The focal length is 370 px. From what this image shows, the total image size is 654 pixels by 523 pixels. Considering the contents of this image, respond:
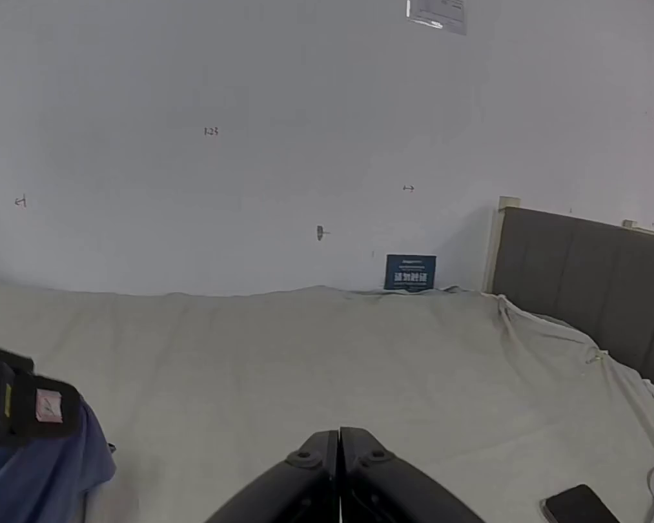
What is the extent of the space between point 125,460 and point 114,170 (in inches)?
34.34

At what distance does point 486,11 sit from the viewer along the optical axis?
1044 millimetres

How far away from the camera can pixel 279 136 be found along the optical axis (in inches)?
40.74

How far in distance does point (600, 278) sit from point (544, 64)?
93.9 cm

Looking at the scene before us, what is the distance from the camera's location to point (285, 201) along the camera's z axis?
107.9 centimetres

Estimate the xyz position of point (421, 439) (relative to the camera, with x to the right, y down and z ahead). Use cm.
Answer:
(12.5, 24.0, 44.7)

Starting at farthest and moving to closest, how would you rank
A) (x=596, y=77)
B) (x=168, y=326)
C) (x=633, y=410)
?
(x=596, y=77)
(x=168, y=326)
(x=633, y=410)

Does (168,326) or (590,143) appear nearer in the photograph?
(168,326)

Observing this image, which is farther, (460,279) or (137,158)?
(460,279)

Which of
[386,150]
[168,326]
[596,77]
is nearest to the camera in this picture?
[168,326]

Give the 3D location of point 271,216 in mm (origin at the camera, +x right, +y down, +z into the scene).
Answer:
(-165, -133, 1082)

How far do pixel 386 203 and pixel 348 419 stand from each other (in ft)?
2.564

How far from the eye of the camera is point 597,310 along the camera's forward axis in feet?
2.251

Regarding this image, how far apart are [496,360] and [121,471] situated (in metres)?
0.660

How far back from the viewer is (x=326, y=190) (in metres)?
1.095

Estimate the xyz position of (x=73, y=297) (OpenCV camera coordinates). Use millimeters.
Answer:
(-716, 96, 879)

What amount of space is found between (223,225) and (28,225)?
2.189 feet

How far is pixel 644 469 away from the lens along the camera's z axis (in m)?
0.326

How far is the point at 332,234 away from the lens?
44.41 inches

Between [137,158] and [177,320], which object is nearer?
[177,320]

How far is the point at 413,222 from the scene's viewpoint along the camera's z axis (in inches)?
46.05

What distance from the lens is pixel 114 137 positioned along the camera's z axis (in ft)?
3.075

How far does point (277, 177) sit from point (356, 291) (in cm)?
40.8
